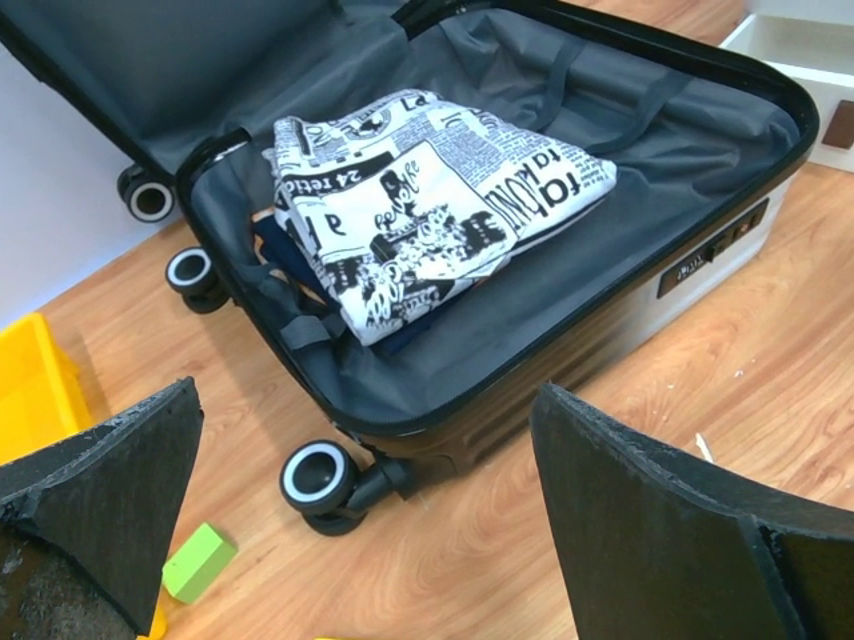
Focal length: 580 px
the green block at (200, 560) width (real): 3.4 centimeters
